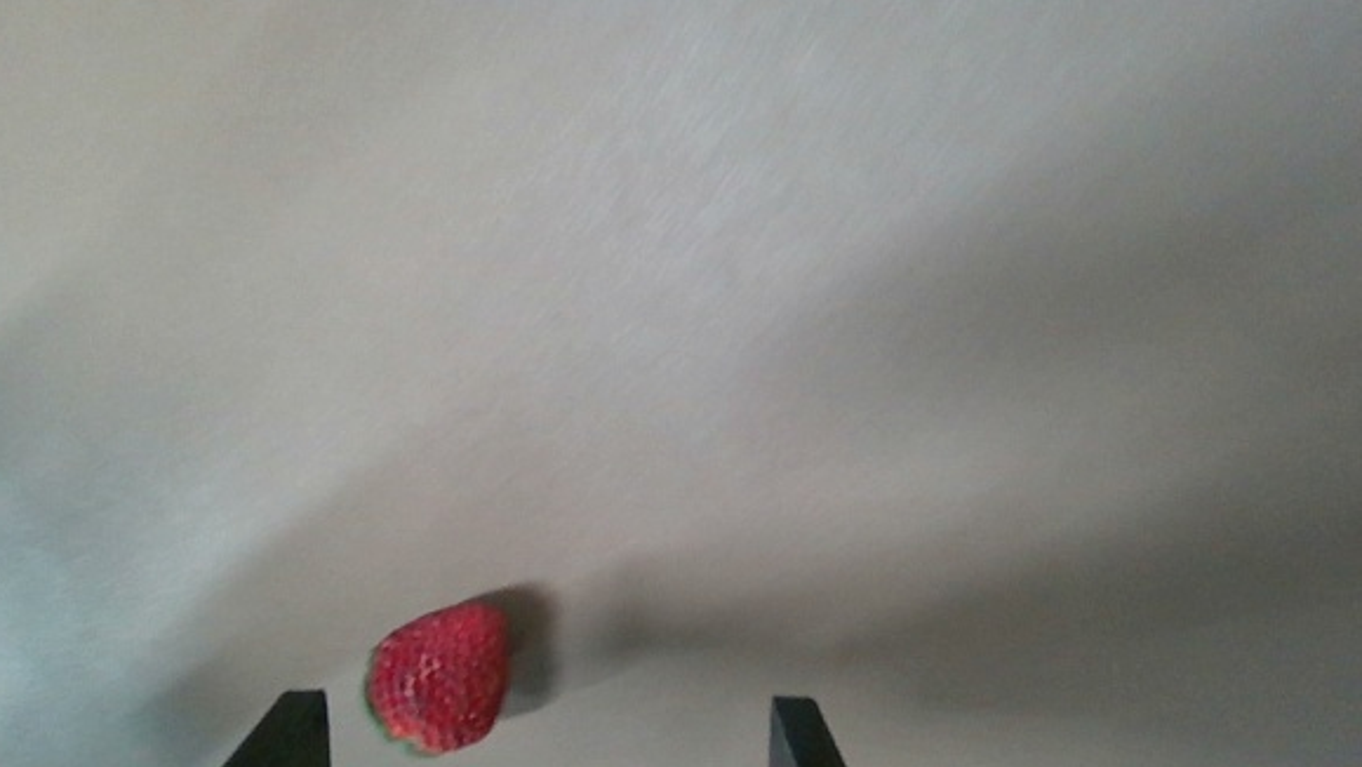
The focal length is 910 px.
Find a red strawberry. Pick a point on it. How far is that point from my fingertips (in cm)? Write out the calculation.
Where the fingertips would meet: at (555, 728), depth ≈ 16.4 cm
Red strawberry: at (438, 674), depth ≈ 18.7 cm
Ahead = object depth − fingertip depth = 18.7 − 16.4 = 2.3 cm
Right of the fingertips ≈ -2.5 cm
Down from the fingertips ≈ -0.3 cm
Distance = √(ahead² + right² + down²) = √(2.3² + (-2.5)² + (-0.3)²) = 3.4 cm
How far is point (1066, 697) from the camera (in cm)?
16.6
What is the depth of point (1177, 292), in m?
0.147
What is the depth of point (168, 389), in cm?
23.5
